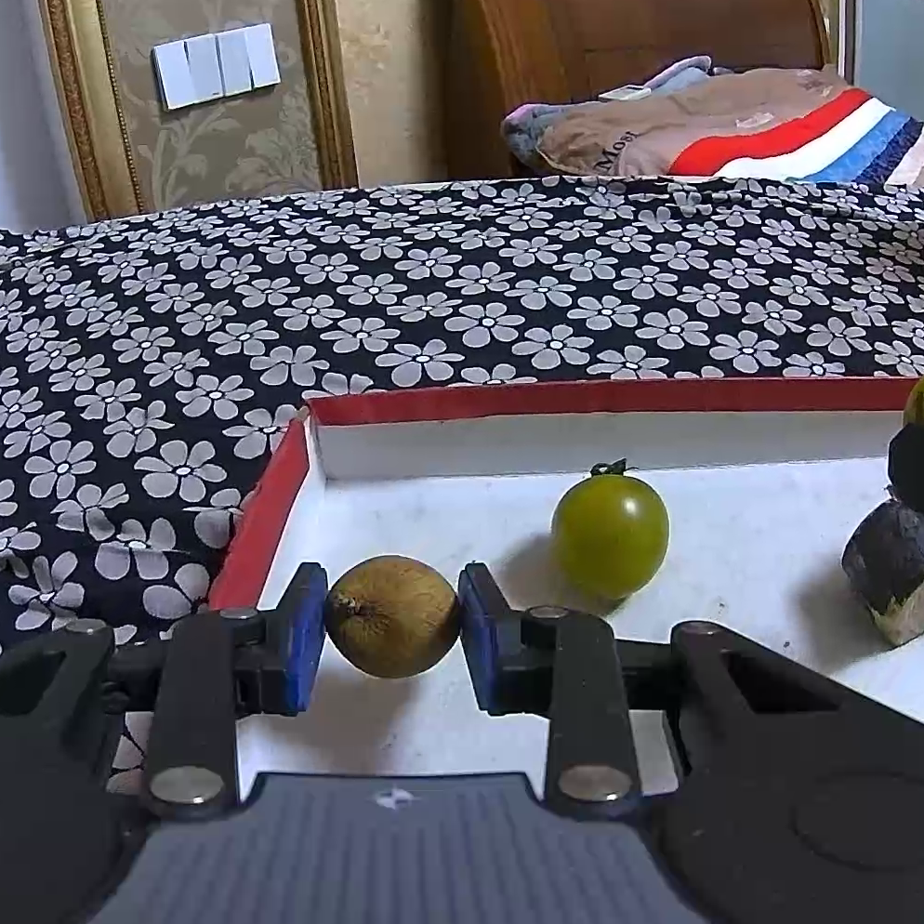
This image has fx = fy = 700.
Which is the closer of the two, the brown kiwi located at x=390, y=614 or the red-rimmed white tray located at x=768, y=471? the brown kiwi
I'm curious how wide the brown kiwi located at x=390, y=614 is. 2.8 cm
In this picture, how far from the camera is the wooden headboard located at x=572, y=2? 110.5 cm
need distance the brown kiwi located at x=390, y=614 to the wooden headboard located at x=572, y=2 130.4 cm
